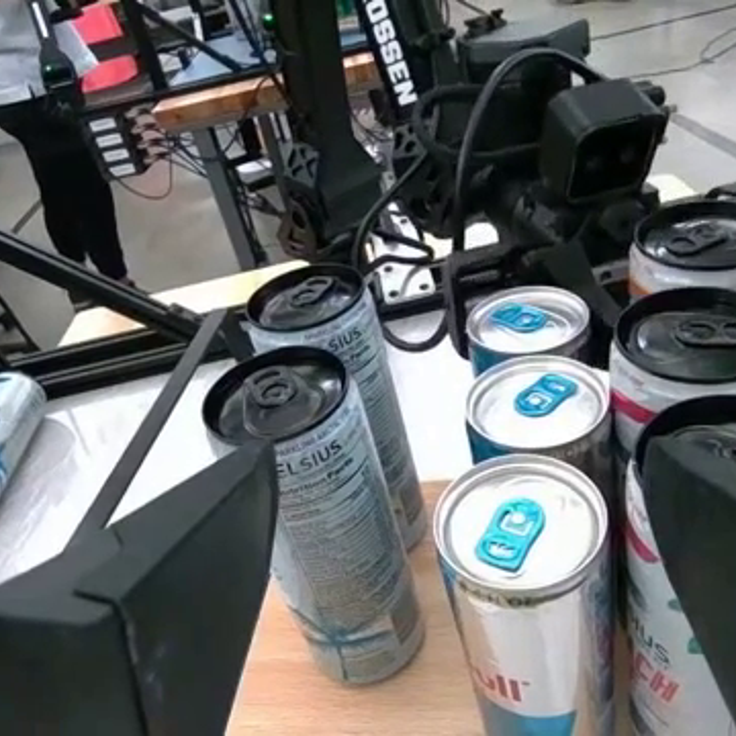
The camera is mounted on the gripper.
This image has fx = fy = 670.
What planar nudge makes the fingers point straight at the black-topped can @ (x=708, y=242)? Round it.
Answer:
right: 4 inches, then up: 0 inches
how far sideways is the silver can @ (x=287, y=401) from the tool tip
Round it.
Answer:
left: 2 inches
I want to know how far the silver can @ (x=287, y=401) is from the camera. Round it.
Answer:
9 inches
